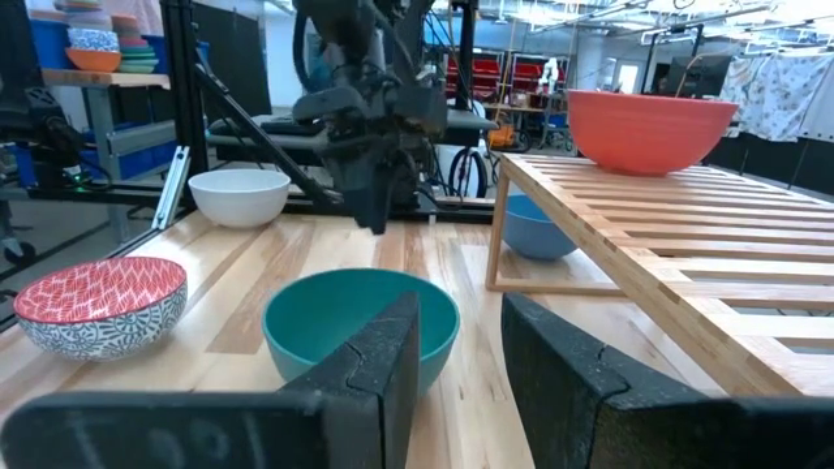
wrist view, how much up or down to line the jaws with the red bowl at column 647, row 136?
up 1.2 centimeters
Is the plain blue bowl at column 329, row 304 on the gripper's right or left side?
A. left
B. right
A
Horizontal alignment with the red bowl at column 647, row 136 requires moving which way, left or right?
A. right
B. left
A
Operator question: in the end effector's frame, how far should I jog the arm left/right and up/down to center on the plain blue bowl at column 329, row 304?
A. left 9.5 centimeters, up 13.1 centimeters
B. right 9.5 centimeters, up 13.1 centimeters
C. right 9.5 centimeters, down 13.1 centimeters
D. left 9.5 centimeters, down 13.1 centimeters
D
